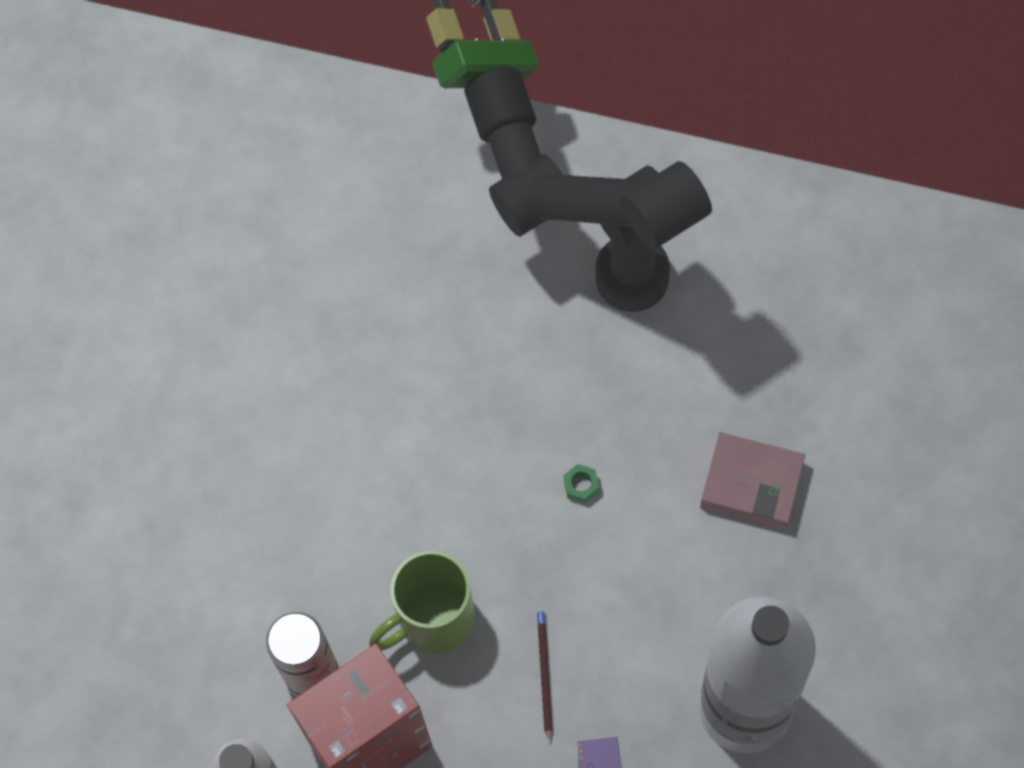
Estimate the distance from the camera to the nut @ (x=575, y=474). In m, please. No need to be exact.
Looks like 2.1m.
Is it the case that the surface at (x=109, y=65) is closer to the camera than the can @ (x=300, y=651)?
No.
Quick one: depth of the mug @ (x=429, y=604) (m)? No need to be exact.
About 2.1m from the camera.
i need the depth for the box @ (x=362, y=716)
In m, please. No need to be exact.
The box @ (x=362, y=716) sits about 1.9m away.
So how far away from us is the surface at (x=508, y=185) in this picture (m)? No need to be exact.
2.1m, roughly.
